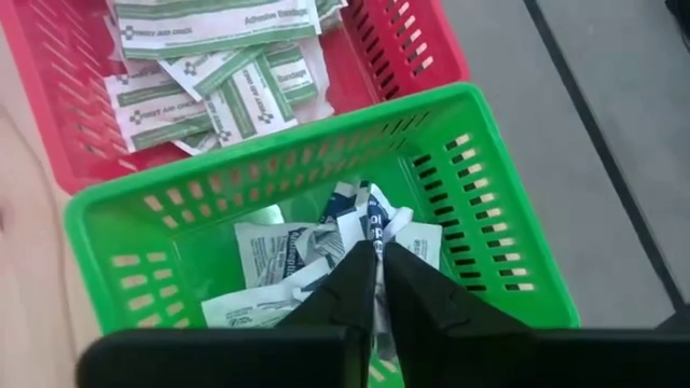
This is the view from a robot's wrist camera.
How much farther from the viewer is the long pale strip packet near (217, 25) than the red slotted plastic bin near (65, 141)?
Estimated 51 mm.
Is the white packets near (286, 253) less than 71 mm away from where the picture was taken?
Nope.
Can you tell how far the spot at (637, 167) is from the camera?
About 1487 mm.
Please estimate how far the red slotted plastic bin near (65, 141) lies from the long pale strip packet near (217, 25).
Straight line: 82 mm.
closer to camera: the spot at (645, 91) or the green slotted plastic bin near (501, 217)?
That's the green slotted plastic bin near (501, 217).
